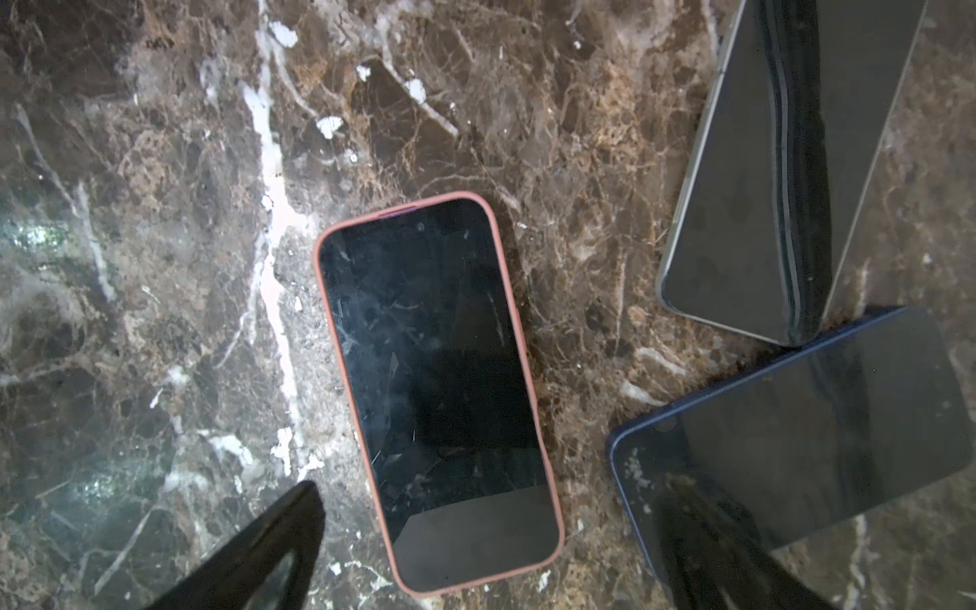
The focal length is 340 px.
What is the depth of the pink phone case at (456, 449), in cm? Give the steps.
Real size ≈ 15.2 cm
Edge pixels: (396, 207), (489, 582)
Apparent size = √((489 - 396)² + (582 - 207)²) = 386 px
Depth = focal length × real size / apparent size = 340 × 15.2 / 386 = 13.4 cm
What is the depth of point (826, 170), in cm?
13.9
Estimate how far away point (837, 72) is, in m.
0.137
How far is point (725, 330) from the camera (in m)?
0.144
